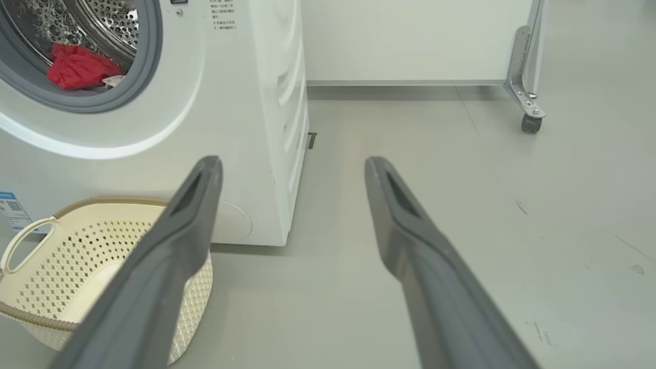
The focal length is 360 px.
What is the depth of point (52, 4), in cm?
68.5
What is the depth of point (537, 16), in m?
0.888
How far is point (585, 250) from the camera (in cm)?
58.5
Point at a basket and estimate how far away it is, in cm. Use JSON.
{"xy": [45, 291], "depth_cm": 55.5}
